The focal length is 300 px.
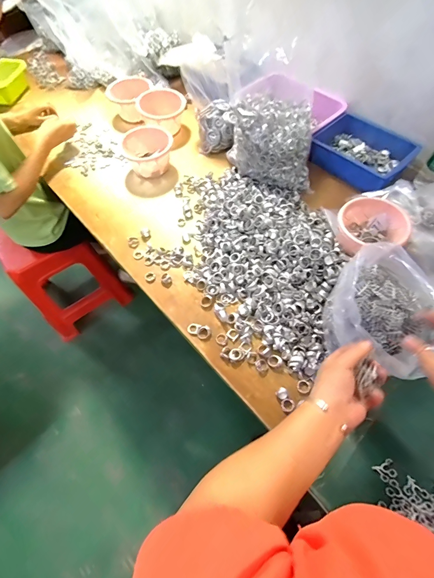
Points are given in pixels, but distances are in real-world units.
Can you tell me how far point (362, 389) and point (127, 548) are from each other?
3.710 feet

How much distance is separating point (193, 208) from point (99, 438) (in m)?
0.986

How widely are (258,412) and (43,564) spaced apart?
108.2 centimetres

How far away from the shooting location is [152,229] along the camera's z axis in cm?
76.1

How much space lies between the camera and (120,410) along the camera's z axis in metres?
1.223

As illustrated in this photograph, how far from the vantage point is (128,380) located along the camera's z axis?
127.5 cm

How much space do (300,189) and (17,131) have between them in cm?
94.5

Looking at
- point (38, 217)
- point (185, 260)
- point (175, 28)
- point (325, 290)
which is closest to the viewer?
point (325, 290)

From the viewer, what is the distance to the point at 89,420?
1.209 m

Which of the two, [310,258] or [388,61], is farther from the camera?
[388,61]

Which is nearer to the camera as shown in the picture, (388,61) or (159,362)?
(388,61)

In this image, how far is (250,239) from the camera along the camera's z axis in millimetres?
697

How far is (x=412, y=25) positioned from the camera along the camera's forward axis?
609 mm

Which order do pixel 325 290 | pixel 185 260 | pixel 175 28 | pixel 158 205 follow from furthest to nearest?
pixel 175 28 → pixel 158 205 → pixel 185 260 → pixel 325 290

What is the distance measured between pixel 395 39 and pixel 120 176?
75.6 centimetres

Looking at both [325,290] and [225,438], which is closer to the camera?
[325,290]

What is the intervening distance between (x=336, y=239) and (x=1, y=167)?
0.827m

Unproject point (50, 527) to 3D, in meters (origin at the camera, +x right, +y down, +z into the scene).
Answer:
(-0.593, 0.849, 1.050)

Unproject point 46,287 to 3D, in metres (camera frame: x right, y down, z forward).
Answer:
(-0.872, -0.007, 1.513)

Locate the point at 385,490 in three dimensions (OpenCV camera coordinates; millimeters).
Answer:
(262, 315, 460)

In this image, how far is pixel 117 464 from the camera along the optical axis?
1.140 m

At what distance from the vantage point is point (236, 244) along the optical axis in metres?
0.684

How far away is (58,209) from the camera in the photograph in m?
0.955
